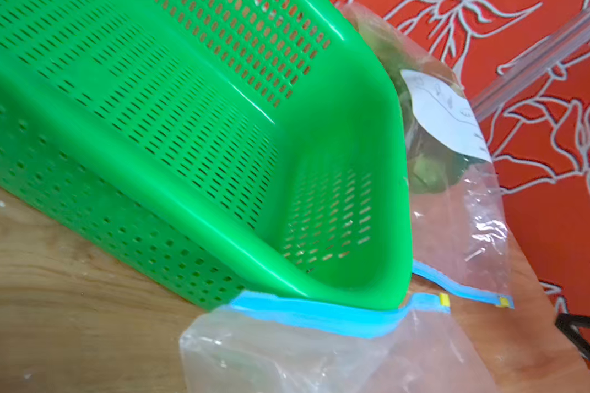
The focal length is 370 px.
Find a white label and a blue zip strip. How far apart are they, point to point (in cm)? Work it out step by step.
White label: at (442, 112), depth ≈ 39.2 cm
Blue zip strip: at (468, 293), depth ≈ 41.0 cm
Offset across the image ≈ 18.5 cm
Depth offset = 41.0 - 39.2 = 1.8 cm
Total distance = √(offset across the image² + depth offset²) = √(18.5² + 1.8²) = 18.6 cm
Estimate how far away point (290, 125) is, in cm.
33.5
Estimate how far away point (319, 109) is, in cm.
31.8
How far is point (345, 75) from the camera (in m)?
0.302
